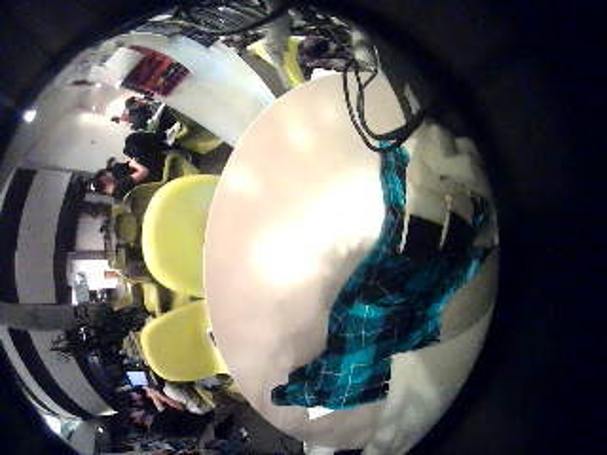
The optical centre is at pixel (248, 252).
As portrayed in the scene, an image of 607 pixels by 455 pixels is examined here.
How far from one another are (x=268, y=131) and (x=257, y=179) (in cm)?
11.2

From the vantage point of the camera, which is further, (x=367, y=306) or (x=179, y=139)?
(x=179, y=139)

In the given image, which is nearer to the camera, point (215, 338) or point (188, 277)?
point (215, 338)

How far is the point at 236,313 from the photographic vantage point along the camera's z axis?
0.26 meters

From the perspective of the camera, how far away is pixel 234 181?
274mm

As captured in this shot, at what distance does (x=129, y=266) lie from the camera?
8.148 feet

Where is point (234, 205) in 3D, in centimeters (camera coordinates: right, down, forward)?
(-2.5, -9.2, 27.0)

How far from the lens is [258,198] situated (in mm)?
239

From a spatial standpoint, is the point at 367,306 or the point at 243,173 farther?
the point at 243,173

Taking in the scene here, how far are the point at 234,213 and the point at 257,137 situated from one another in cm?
17.2

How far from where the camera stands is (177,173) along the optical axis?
1.57 metres

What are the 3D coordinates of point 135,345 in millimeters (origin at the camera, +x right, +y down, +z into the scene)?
(-1113, 941, 1011)

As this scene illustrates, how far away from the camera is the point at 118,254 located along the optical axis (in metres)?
2.28

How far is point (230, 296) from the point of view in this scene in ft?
0.88

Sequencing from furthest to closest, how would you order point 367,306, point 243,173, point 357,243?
point 243,173, point 357,243, point 367,306

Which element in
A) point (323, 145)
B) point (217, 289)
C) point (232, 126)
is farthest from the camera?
point (232, 126)

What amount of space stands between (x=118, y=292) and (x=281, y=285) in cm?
469.8

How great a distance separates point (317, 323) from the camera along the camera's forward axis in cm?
17.5

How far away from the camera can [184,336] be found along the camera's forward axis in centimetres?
67.1

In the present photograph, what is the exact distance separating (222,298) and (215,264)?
0.239 feet

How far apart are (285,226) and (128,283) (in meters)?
3.30

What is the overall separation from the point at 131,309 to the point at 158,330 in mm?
2984

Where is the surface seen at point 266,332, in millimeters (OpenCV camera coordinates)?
(33, 137, 221)
